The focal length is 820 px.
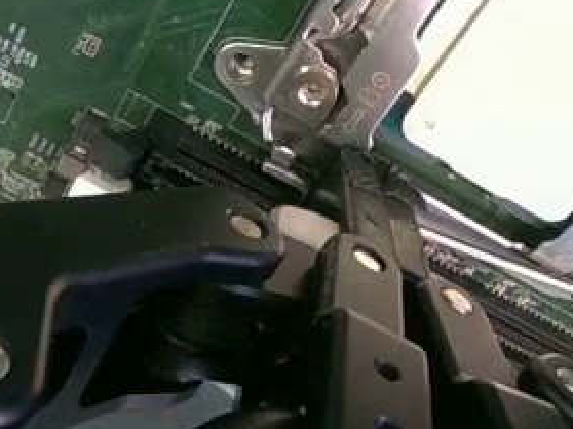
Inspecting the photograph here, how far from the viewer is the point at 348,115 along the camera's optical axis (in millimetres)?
145

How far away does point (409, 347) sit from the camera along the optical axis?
0.098 metres

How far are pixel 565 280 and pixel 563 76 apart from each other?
0.157 feet

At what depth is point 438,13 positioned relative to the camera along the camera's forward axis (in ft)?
0.443

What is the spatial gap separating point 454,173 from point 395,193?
0.013 metres

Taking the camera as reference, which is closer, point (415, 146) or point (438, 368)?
point (438, 368)

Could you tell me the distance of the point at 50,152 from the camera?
0.531ft

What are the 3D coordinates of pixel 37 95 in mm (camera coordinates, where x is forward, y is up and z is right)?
(155, 22, -47)

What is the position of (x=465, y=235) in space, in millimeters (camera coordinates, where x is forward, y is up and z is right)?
(161, -4, 36)

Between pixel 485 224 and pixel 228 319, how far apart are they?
0.071m

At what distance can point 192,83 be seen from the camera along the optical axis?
15.2cm

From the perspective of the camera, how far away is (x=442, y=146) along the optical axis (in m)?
0.146

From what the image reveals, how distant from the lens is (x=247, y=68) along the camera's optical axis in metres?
0.150

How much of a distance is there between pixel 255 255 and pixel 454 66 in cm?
5.4

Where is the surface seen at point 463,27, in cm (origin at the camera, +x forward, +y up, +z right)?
(13.5, 3.1, 2.9)

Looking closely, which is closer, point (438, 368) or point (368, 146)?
point (438, 368)

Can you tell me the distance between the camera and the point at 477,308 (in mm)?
127

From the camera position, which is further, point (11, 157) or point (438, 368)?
point (11, 157)

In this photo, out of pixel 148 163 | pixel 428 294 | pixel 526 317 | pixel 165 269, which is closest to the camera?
pixel 165 269

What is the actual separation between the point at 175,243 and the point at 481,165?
0.069m

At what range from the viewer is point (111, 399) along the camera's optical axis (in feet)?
0.331

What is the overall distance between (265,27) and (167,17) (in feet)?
0.057

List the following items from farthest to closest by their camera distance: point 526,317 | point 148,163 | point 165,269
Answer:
point 526,317 > point 148,163 > point 165,269
